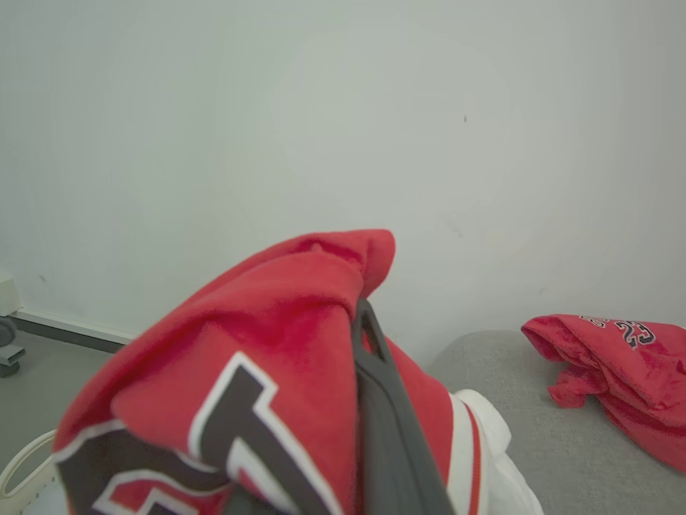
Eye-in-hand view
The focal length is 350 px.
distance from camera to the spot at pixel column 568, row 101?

47 cm

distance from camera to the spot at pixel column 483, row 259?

58 cm

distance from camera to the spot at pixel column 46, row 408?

68 cm

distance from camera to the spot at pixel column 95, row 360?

82 cm

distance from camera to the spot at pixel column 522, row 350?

41 cm

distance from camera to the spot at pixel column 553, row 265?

55 cm

